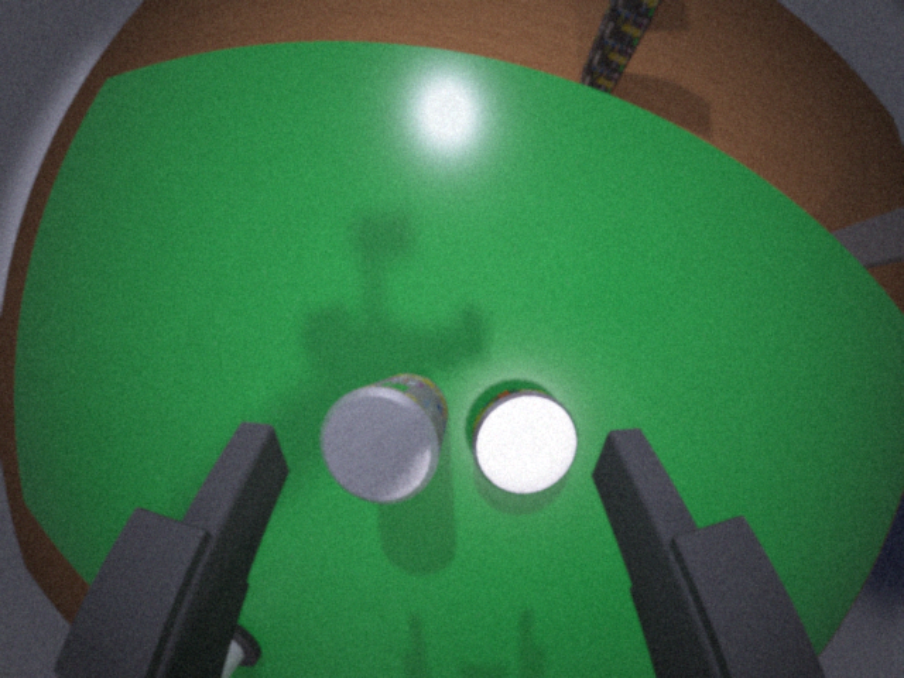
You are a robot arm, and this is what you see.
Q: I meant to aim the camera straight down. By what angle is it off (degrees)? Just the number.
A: 3
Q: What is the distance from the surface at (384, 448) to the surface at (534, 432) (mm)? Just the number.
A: 129
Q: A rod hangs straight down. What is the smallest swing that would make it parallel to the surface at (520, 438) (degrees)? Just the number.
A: 90
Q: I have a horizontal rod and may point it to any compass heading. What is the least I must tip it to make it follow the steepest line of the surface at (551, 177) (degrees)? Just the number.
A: 0
